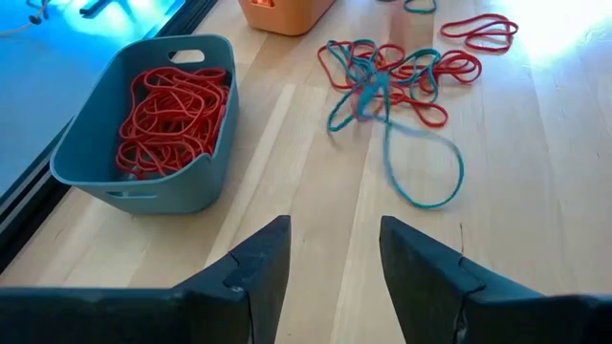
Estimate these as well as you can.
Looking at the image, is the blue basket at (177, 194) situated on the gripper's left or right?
Pretty sure it's left.

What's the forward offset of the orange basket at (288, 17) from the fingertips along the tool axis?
The orange basket at (288, 17) is 281 millimeters ahead.

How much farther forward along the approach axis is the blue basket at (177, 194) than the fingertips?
About 91 millimeters.

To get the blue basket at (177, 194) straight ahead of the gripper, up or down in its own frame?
The gripper should go down.

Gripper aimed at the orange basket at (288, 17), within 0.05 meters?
No.

